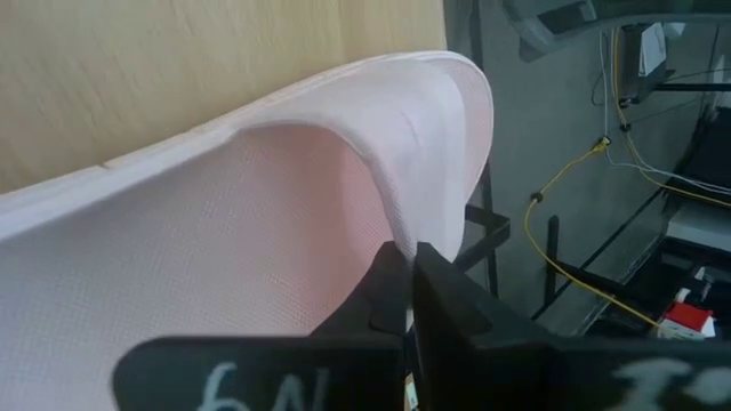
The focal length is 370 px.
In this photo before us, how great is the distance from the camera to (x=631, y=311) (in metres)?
2.183

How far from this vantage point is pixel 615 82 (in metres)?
2.499

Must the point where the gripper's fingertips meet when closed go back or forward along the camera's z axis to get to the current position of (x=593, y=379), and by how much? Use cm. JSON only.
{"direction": "back", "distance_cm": 7.3}

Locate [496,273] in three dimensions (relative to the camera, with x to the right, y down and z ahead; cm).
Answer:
(78.6, 40.4, 222.1)

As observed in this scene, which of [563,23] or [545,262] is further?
[545,262]

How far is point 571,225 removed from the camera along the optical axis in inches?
106.50

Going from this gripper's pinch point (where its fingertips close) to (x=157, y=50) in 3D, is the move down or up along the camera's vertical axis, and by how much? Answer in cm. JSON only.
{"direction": "up", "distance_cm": 12.0}

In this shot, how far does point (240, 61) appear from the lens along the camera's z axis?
273 millimetres

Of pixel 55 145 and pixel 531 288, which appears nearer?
pixel 55 145

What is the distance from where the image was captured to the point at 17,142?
8.37 inches

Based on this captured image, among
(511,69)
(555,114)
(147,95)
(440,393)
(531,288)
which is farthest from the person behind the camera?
(531,288)

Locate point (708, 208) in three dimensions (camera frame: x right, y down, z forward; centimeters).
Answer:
(348.1, 2.6, 373.2)

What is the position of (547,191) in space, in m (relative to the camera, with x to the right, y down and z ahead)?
(1.157, -0.093, 2.346)

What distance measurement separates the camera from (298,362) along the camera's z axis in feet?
0.114

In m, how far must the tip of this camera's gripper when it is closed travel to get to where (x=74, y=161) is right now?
0.231

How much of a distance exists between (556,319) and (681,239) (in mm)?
2192

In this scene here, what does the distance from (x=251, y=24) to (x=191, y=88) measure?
6.5cm

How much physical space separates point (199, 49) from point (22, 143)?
0.387 feet

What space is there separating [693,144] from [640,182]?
3.112ft

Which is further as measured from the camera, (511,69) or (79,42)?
(511,69)

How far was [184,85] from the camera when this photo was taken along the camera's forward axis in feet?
0.837

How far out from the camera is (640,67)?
247.8 cm

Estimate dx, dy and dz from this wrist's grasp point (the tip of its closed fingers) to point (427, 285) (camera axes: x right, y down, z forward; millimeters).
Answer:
(3, -1, -27)

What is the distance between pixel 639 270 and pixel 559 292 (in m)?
1.430

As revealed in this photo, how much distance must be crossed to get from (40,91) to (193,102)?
0.082m

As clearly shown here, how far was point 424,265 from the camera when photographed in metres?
0.093

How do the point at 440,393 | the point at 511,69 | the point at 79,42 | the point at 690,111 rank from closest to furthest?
the point at 440,393 < the point at 79,42 < the point at 511,69 < the point at 690,111
